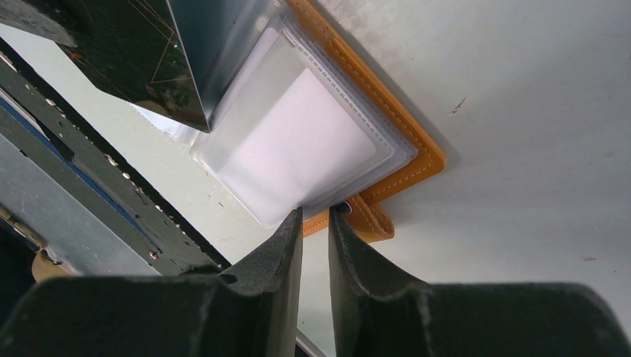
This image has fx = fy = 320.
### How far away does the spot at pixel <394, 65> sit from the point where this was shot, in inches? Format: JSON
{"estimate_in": 4.1}

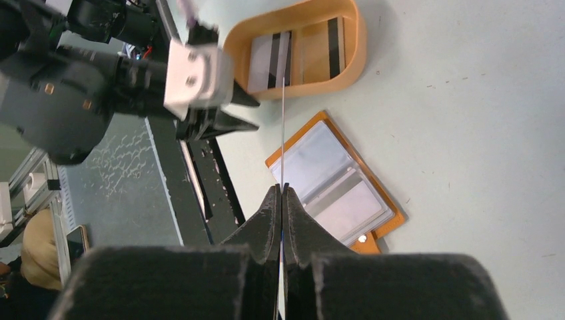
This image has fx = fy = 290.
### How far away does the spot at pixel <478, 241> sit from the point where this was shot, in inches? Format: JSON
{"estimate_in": 10.4}

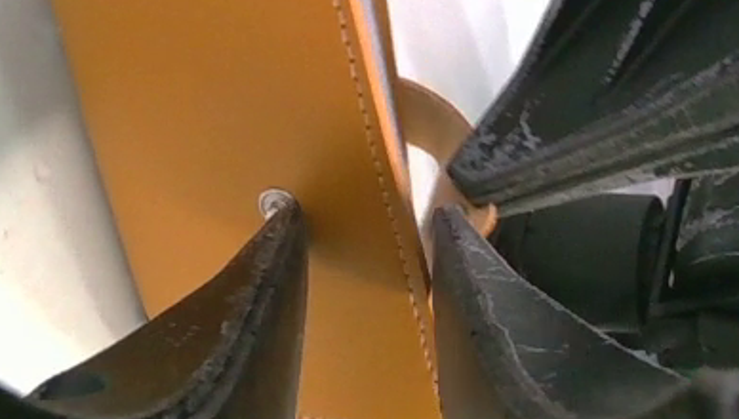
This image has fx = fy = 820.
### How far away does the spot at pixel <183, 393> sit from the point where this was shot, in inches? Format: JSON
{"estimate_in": 2.8}

